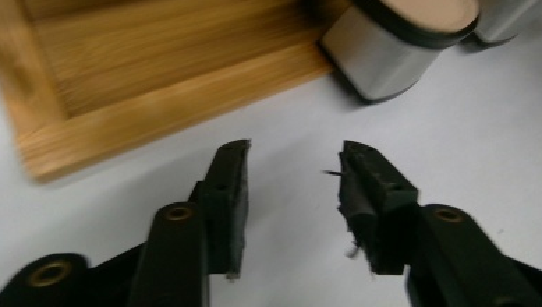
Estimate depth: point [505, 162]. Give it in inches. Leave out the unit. 7.6
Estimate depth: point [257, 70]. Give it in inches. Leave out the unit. 6.4
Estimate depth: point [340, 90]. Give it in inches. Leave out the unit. 7.2
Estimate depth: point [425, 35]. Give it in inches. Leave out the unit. 5.1
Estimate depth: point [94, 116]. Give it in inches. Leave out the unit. 5.3
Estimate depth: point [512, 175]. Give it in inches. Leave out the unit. 7.5
